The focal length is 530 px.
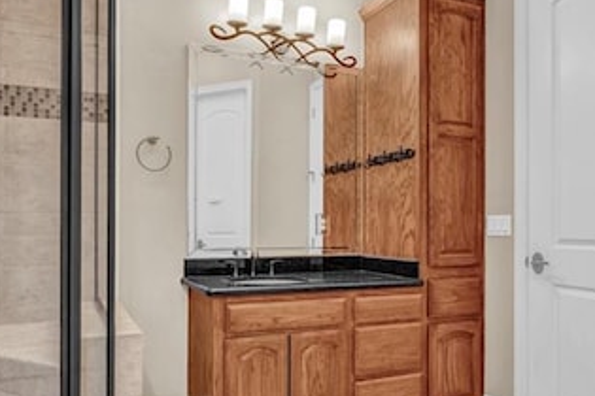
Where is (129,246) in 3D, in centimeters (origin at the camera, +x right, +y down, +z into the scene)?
(-86, 25, 267)

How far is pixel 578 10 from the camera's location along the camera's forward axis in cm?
250

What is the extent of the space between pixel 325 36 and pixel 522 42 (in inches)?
42.2

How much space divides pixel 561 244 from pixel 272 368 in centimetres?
147

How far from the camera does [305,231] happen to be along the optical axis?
3.01m

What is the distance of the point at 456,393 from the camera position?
9.26 ft

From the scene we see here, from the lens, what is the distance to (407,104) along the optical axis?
113 inches

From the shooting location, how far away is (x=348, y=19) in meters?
3.29

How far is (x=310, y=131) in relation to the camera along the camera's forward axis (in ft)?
9.99

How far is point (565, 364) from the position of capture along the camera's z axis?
8.19ft

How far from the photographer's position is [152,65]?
9.08 ft

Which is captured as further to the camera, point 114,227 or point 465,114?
point 465,114

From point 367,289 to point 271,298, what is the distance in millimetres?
514

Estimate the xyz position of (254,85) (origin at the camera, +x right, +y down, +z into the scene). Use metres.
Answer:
(-0.24, -0.61, 2.94)

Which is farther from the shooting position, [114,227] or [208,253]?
[208,253]

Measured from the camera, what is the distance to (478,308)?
291 cm

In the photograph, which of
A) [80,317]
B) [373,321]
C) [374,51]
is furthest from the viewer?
[374,51]

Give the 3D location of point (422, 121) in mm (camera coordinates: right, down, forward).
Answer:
(634, -386, 2770)

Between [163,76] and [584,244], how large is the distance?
86.6 inches

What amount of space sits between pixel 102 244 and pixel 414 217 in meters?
1.58

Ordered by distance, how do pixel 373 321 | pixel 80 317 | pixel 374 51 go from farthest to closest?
pixel 374 51 → pixel 373 321 → pixel 80 317

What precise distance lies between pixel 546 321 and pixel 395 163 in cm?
109

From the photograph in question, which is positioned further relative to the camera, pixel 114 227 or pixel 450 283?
pixel 450 283
